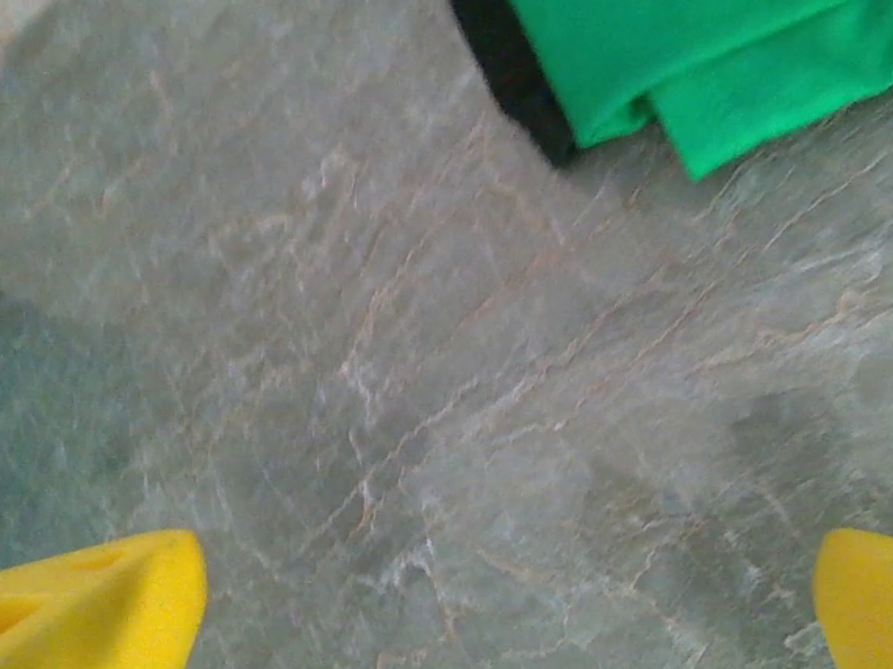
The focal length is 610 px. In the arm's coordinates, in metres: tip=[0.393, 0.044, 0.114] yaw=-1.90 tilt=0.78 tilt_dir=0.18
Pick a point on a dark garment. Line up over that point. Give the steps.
Dark garment: at (509, 67)
Spot straight below the gripper: (650, 509)
Error right in the image: about -0.034 m
Error up in the image: about 0.140 m
Image right, in the arm's axes = (cos(yaw), sin(yaw)) = (cos(-1.90), sin(-1.90)) = (-0.323, -0.946)
Image up, in the arm's axes = (-sin(yaw), cos(yaw)) = (0.946, -0.323)
Move = error right * image right + error up * image up = -0.034 * (-0.323, -0.946) + 0.140 * (0.946, -0.323) = (0.143, -0.013) m
New position = tip + move = (0.393, 0.044) + (0.143, -0.013) = (0.536, 0.031) m
Distance to move = sqrt(0.143^2 + (-0.013)^2) = 0.144 m
Lined up to begin with (within 0.02 m)? 0.144 >= 0.02, so no
